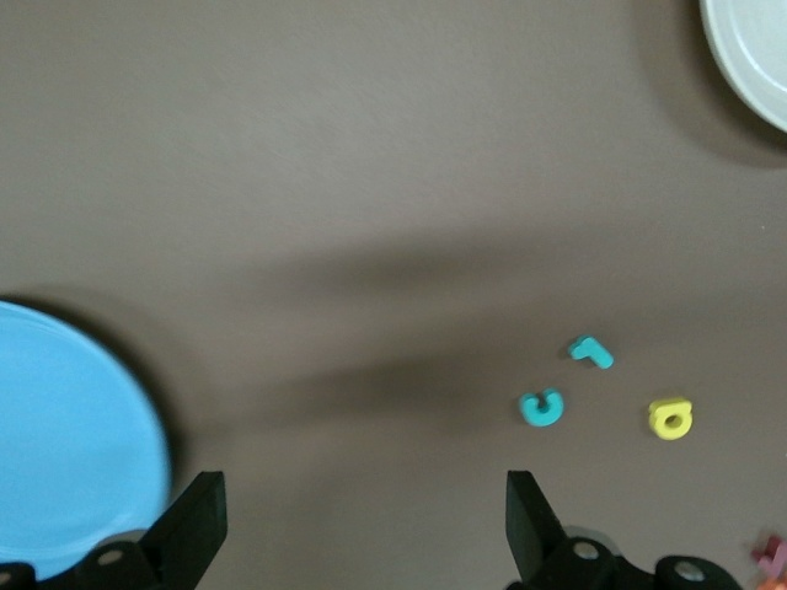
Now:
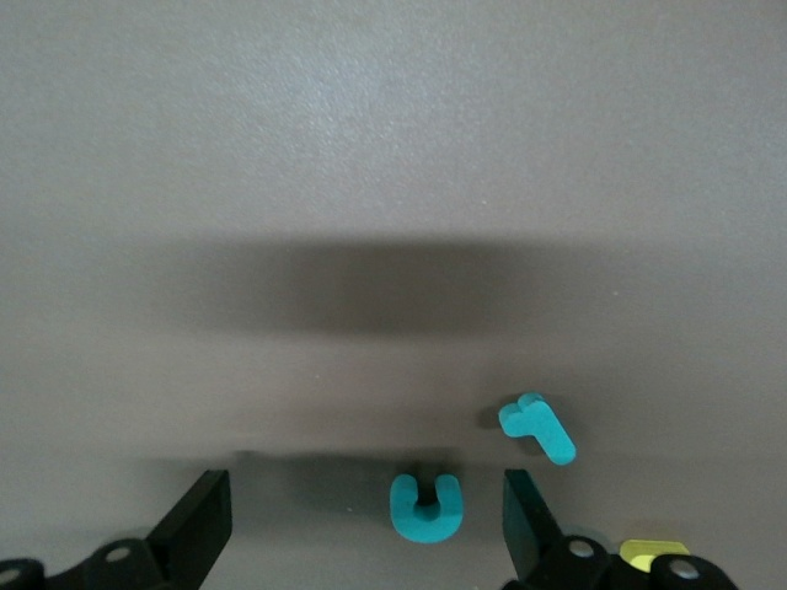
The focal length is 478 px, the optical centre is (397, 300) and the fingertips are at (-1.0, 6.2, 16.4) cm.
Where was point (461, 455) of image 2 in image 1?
[553, 375]
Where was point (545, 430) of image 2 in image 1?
[594, 352]
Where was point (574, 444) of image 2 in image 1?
[612, 355]
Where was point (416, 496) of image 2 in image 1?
[536, 400]
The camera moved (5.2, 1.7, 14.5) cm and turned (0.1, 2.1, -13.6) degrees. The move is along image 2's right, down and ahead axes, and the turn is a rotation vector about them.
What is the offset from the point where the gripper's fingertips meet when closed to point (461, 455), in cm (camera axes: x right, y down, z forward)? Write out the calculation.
Match in image 1: (553, 375)
Lens distortion: small
Corrected for the turn = (553, 375) rotated by (-0.1, -2.1, 13.6) degrees = (512, 407)
Parallax in x = 512 - 461 = 51 px
Pixels from centre = 512 - 397 = 115 px
Depth = (focal length * move right - pixels from centre * move ahead) / parallax = (478 * 5.2 - 115 * 14.5) / 51 = (2485.6 - 1667.5) / 51 = 818.1 / 51 = 16.0 cm
Right of the camera = (x - centre x) * depth / focal length = (461 - 397) * 16.0 / 478 = 2.1 cm
Down from the camera = (y - centre y) * depth / focal length = (455 - 300) * 16.0 / 478 = 5.2 cm
From the fingertips = (right, down, depth) - fingertips = (2.1, 5.2, 16.0) - (-1.0, 6.2, 16.4) = (3.1, -1.0, -0.4) cm
Would the fingertips close on that exact spot? maybe
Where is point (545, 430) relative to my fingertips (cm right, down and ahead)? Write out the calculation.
Match in image 1: (594, 352)
Lens distortion: small
Corrected for the turn = (594, 352) rotated by (-0.1, -2.1, 13.6) degrees = (557, 394)
Parallax in y = 394 - 430 = -36 px
Pixels from centre = 394 - 300 = 94 px
Depth = (focal length * move down - pixels from centre * move ahead) / parallax = (478 * 1.7 - 94 * 14.5) / (-36) = (812.6 - 1363) / (-36) = -550.4 / (-36) = 15.3 cm
Right of the camera = (x - centre x) * depth / focal length = (545 - 397) * 15.3 / 478 = 4.7 cm
Down from the camera = (y - centre y) * depth / focal length = (430 - 300) * 15.3 / 478 = 4.2 cm
From the fingertips = (right, down, depth) - fingertips = (4.7, 4.2, 15.3) - (-1.0, 6.2, 16.4) = (5.7, -2.0, -1.1) cm
Would the fingertips close on that exact spot? no
